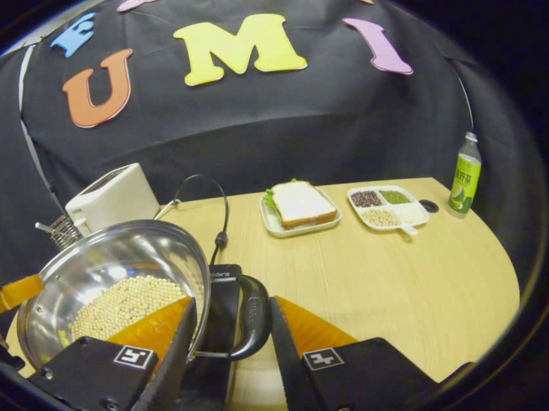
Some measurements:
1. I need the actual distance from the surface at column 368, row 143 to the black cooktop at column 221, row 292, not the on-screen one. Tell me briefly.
Somewhere around 638 millimetres.
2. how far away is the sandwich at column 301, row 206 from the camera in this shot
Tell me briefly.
Estimated at 397 millimetres.
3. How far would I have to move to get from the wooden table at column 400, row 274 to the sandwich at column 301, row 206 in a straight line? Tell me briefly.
Approximately 229 millimetres.
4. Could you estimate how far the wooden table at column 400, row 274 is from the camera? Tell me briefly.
About 262 millimetres from the camera.
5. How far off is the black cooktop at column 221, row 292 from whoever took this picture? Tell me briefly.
209 millimetres, roughly.
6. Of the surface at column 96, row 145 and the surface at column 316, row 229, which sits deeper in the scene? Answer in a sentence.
It would be the surface at column 96, row 145.
